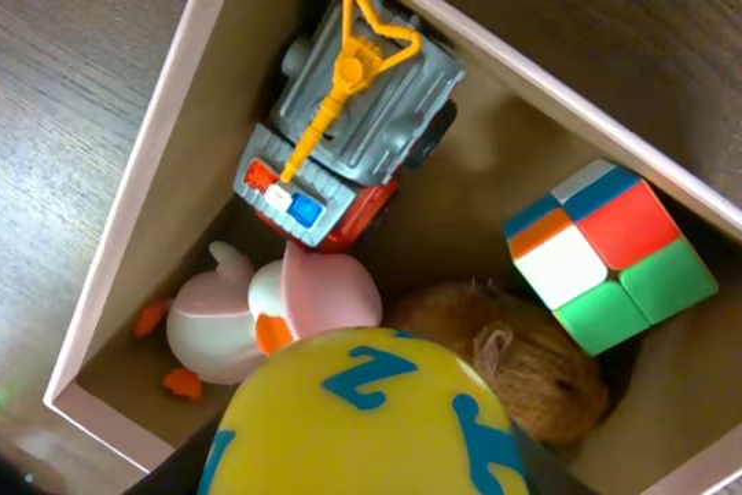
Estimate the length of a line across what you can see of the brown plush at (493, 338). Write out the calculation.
True size: about 8.2 cm
Edge pixels: (427, 288), (600, 420)
Apparent size = sqrt((600 - 427)^2 + (420 - 288)^2) = 218 px
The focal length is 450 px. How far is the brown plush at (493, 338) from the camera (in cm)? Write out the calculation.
Distance = focal length * true size / apparent size = 450 * 8.2 / 218 = 16.9 cm
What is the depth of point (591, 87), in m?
0.185
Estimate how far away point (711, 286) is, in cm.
15.1
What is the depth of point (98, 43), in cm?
22.4
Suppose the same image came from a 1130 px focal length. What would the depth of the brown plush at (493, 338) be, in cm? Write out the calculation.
Distance = focal length * true size / apparent size = 1130 * 8.2 / 218 = 42.5 cm
